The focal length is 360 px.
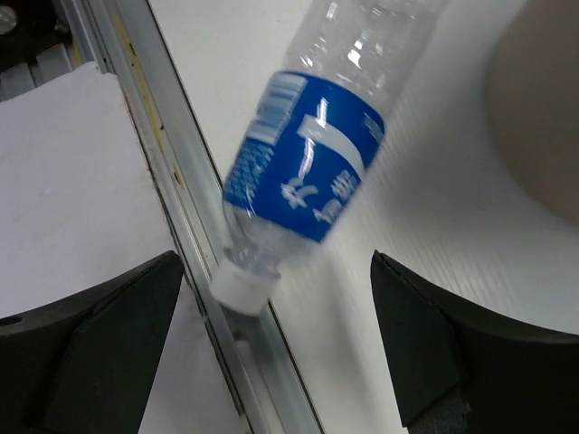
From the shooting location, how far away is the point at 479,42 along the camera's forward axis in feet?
0.667

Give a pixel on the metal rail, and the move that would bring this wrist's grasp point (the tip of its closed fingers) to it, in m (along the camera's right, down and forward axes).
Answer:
(171, 172), offset (-0.067, -0.048, 0.070)

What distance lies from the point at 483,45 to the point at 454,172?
7.6 centimetres

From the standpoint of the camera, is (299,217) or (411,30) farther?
(411,30)

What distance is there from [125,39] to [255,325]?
202mm

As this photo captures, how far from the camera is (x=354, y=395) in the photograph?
0.654ft

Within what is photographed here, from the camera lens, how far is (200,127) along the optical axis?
0.219 metres

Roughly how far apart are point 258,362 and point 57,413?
14.2 centimetres

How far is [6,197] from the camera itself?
0.229m

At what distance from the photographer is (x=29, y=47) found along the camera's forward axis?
23.2 centimetres

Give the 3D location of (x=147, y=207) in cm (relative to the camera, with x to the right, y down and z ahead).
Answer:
(-8.8, -0.9, 21.7)

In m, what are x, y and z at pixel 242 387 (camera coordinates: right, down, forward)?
(-0.028, 0.096, 0.205)

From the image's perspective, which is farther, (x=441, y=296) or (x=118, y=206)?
(x=118, y=206)

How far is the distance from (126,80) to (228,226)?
118 mm

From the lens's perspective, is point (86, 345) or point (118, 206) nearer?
point (86, 345)

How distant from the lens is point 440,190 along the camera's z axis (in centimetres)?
20.1

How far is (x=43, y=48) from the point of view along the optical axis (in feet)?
0.772

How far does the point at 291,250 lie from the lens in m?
0.201
